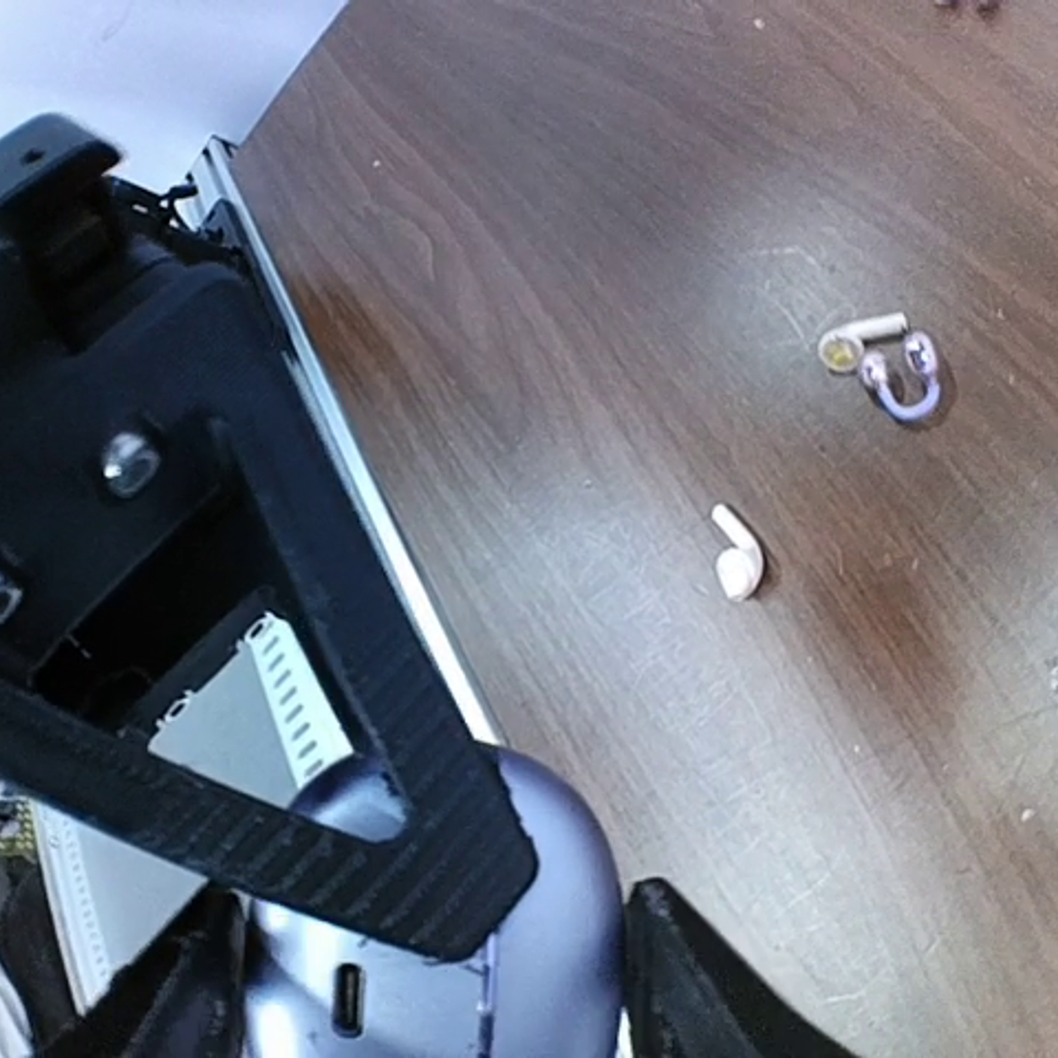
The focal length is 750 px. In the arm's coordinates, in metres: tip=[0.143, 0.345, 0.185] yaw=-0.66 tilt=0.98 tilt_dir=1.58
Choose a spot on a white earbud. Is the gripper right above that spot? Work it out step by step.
White earbud: at (743, 560)
Spot straight below the gripper: (434, 924)
Error right in the picture ≈ -0.007 m, ignoring height (the point only appears right of the landing spot because of the viewpoint)
Error up in the picture ≈ 0.079 m
Picture right, in the arm's axes = (cos(yaw), sin(yaw)) = (cos(-0.66), sin(-0.66)) = (0.790, -0.613)
Picture up, in the arm's axes = (-sin(yaw), cos(yaw)) = (0.613, 0.790)
Move = error right × picture right + error up × picture up = -0.007 × (0.790, -0.613) + 0.079 × (0.613, 0.790) = (0.043, 0.067) m
New position = tip + move = (0.143, 0.345) + (0.043, 0.067) = (0.186, 0.412) m
Length of the move = √(0.043² + 0.067²) = 0.080 m
Lined up (within 0.02 m)? 0.080 ≥ 0.02, so no
